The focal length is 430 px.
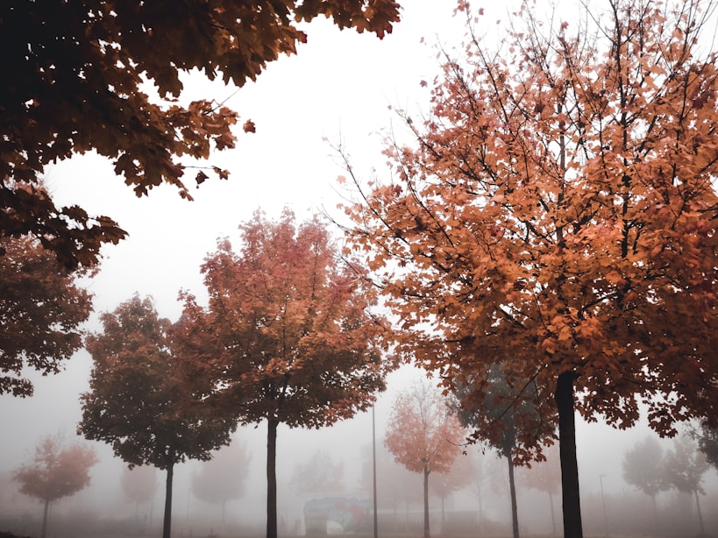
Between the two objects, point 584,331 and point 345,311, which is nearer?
point 584,331

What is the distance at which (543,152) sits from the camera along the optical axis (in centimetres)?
618

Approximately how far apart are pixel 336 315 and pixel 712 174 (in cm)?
893

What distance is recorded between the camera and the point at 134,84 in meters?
3.04

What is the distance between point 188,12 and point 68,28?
0.76 m

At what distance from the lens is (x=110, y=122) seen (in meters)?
2.84

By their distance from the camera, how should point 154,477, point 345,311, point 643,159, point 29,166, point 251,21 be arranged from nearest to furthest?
point 251,21 < point 29,166 < point 643,159 < point 345,311 < point 154,477

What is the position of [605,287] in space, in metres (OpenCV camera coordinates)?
(2.94, 0.22, 4.97)

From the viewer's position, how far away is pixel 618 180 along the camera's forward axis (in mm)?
4814

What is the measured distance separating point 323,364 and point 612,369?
8488 mm

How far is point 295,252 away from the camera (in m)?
12.7

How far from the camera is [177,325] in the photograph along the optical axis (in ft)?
49.6

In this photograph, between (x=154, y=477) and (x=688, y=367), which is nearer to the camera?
(x=688, y=367)

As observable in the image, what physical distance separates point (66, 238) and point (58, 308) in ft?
36.5

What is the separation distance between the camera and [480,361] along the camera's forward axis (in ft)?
19.2

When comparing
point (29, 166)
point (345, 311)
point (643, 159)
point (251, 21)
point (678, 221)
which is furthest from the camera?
point (345, 311)

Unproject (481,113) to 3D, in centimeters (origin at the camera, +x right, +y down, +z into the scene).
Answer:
(186, -235, 640)

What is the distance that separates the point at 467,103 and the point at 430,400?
25463mm

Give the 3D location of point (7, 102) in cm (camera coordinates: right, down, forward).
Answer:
(-211, -101, 276)

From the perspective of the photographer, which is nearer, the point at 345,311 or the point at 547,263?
the point at 547,263

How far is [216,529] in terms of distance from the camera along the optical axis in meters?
59.0

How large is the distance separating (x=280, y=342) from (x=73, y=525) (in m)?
53.8

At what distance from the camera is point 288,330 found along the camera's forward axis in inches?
451
